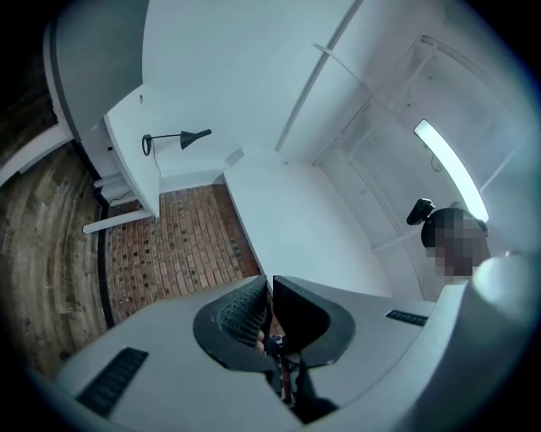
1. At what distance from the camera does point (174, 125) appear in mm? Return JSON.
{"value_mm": 714}
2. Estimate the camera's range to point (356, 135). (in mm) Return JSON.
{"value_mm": 1368}
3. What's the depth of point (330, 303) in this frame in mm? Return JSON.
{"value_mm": 59}
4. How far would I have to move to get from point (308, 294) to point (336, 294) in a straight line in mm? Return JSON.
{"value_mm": 18}
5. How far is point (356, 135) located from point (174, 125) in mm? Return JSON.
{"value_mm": 2063}
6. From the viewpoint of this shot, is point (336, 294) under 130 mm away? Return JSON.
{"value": true}
